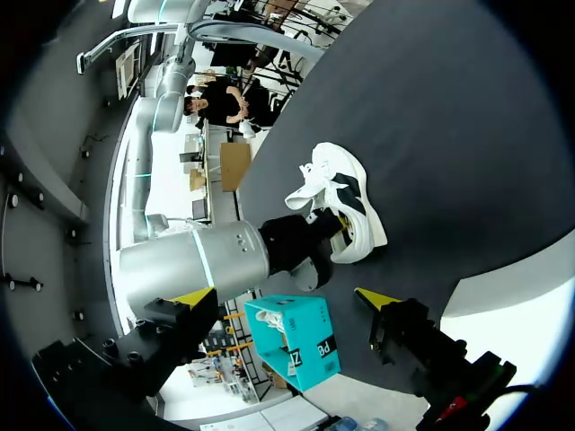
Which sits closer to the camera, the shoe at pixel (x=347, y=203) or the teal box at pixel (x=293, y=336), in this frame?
The shoe, by the look of it.
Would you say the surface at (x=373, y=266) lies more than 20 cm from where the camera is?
Yes.
